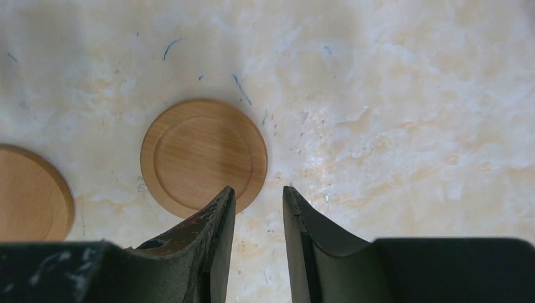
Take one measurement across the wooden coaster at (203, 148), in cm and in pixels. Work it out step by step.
Real span ~ 8.9 cm
Edge pixels: (141, 163), (266, 150)
Apparent span = sqrt((266 - 141)**2 + (163 - 150)**2) = 126 px
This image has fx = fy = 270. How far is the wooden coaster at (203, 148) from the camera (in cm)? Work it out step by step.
Distance from the camera = focal length * real span / apparent span = 270 * 8.9 / 126 = 19.1 cm
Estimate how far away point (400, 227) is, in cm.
22.0
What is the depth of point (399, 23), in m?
0.189
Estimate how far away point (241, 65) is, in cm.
18.9
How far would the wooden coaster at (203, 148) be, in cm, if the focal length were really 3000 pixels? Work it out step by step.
Distance from the camera = focal length * real span / apparent span = 3000 * 8.9 / 126 = 211.9 cm
